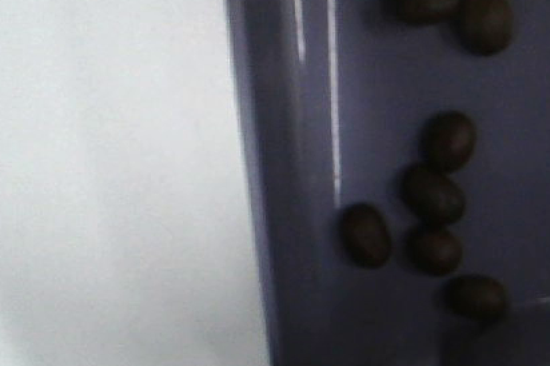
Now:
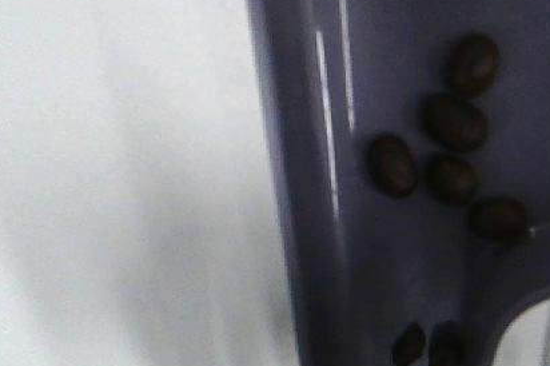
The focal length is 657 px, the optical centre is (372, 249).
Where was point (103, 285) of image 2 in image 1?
[63, 94]
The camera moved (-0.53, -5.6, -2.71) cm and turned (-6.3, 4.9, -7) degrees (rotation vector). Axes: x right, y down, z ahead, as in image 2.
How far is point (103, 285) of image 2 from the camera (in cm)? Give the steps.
Same point in image 1: (63, 94)
Lens distortion: small
Corrected for the turn = (63, 94) rotated by (6.3, -4.9, 7) degrees = (6, -37)
Shift in y = -37 − 285 = -322 px
Pixels from centre = -37 − 249 = -286 px
Depth = (focal length × move down − pixels from centre × move ahead) ÷ shift = (657 × (-5.6) − (-286) × (-2.71)) ÷ (-322) = (-3679.2 − 775.06) ÷ (-322) = -4454.26 ÷ (-322) = 13.8 cm
